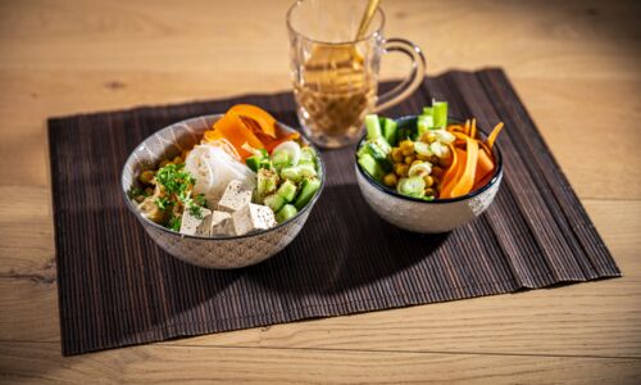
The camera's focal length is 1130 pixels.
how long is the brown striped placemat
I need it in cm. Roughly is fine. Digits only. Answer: 43
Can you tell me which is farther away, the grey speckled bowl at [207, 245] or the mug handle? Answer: mug handle
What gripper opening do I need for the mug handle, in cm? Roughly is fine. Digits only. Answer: 4
